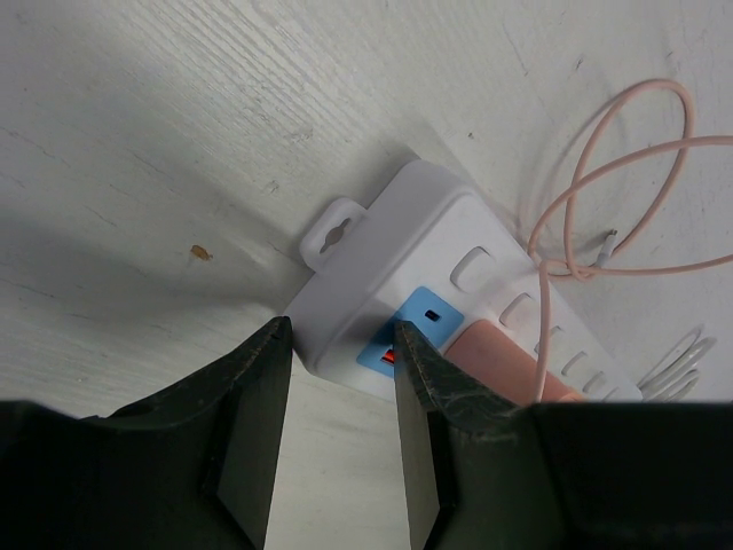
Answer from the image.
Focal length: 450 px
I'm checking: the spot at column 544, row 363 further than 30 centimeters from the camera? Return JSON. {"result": false}
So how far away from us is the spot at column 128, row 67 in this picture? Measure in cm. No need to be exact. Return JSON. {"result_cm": 10}
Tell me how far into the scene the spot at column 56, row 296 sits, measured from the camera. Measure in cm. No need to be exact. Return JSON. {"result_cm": 12}
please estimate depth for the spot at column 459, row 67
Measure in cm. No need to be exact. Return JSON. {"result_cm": 14}
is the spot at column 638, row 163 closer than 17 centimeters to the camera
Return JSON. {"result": false}
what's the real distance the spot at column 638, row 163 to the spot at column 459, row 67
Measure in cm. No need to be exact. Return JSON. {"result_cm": 13}
